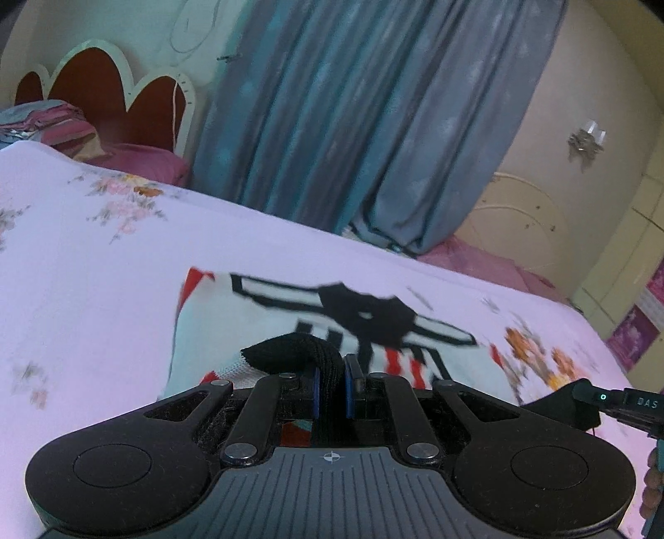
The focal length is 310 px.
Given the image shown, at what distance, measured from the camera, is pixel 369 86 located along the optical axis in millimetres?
1276

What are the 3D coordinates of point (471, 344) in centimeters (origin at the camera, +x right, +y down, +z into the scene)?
(22.8, 9.4, 46.8)

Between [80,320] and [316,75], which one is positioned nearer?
[80,320]

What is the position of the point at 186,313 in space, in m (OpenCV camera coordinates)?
(-0.152, 0.027, 0.297)

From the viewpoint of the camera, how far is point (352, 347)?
1.166 feet

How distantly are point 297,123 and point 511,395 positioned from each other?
4.643 feet

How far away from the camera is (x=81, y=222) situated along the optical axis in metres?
0.331

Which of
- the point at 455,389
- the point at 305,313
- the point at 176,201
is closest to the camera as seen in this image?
the point at 455,389

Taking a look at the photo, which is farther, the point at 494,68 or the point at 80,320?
the point at 494,68

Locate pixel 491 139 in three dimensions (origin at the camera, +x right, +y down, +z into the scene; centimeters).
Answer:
(86.0, -79.4, 138.1)

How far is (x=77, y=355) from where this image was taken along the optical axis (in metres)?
0.207

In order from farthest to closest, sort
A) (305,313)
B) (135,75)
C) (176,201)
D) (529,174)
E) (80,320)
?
(529,174)
(135,75)
(176,201)
(305,313)
(80,320)

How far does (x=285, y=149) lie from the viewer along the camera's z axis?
1.412 metres

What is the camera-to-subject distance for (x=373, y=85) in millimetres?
1271

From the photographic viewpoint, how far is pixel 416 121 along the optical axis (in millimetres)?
1322

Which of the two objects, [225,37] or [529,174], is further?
[529,174]

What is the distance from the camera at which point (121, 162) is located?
3.742 feet

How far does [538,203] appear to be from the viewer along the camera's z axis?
1.742m

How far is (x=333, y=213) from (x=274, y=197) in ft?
1.069

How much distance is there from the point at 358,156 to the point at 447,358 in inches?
51.70

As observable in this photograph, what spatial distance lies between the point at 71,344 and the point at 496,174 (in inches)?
78.58

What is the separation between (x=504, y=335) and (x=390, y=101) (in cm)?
124.2

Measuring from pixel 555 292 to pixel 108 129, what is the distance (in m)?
3.332
